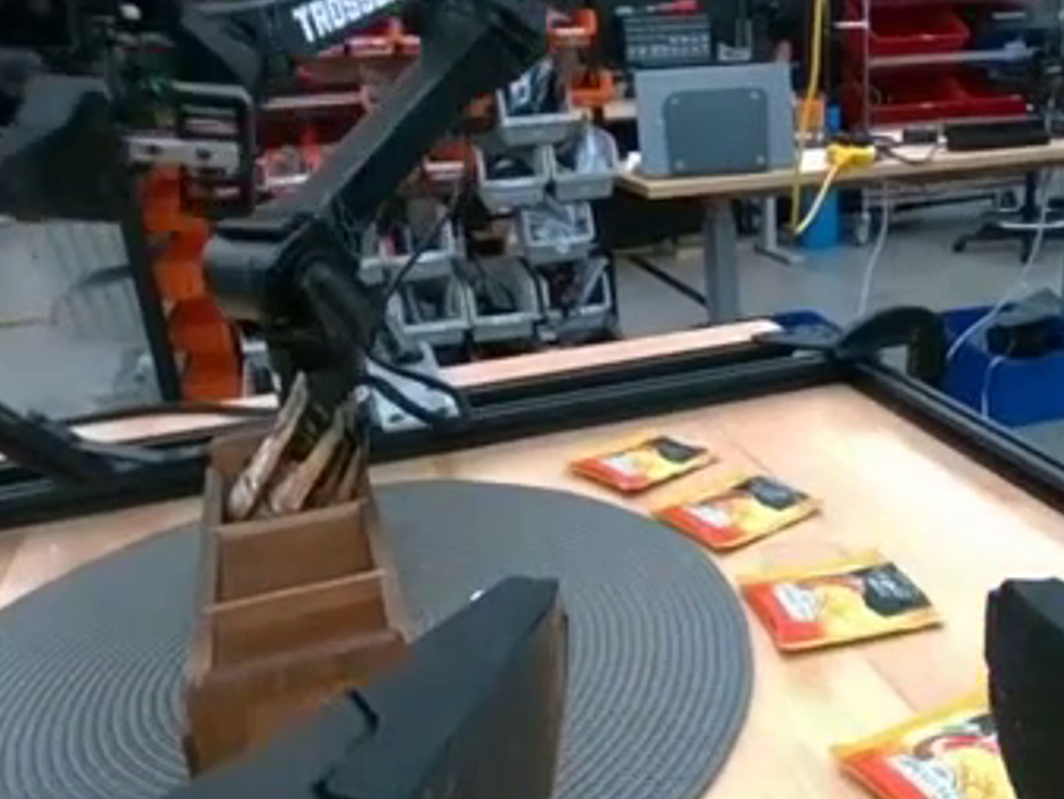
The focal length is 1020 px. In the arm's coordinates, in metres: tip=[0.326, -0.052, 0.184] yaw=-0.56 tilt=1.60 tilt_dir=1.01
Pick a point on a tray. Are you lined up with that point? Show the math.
Tray: pixel (295, 611)
Where the gripper would land, going straight down: below the picture
Offset right in the picture ≈ -0.173 m
Offset up in the picture ≈ 0.263 m
Picture right, in the arm's axes = (cos(yaw), sin(yaw)) = (cos(-0.56), sin(-0.56)) = (0.847, -0.531)
Picture up, in the arm's axes = (-sin(yaw), cos(yaw)) = (0.531, 0.847)
Move = offset right × picture right + offset up × picture up = -0.173 × (0.847, -0.531) + 0.263 × (0.531, 0.847) = (-0.007, 0.315) m
Target = tip + move = (0.326, -0.052) + (-0.007, 0.315) = (0.319, 0.263) m
Length of the move = √((-0.007)² + 0.315²) = 0.315 m
Lined up (within 0.02 m)? 0.315 ≥ 0.02, so no
